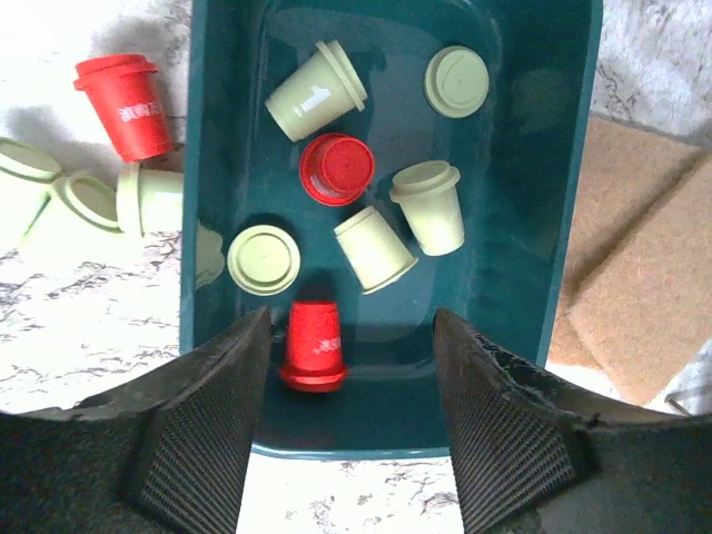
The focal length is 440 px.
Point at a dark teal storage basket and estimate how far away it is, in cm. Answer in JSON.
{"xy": [517, 149], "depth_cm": 22.4}
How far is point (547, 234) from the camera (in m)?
0.20
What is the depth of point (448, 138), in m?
0.24
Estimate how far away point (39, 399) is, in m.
0.23
